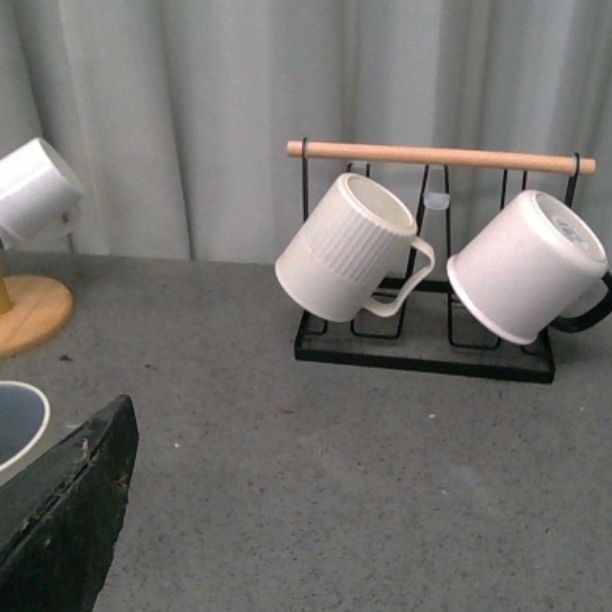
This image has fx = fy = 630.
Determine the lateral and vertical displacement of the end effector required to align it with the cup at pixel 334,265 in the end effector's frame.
Left by 0.2 in, then down by 6.5 in
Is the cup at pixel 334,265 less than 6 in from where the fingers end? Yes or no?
No
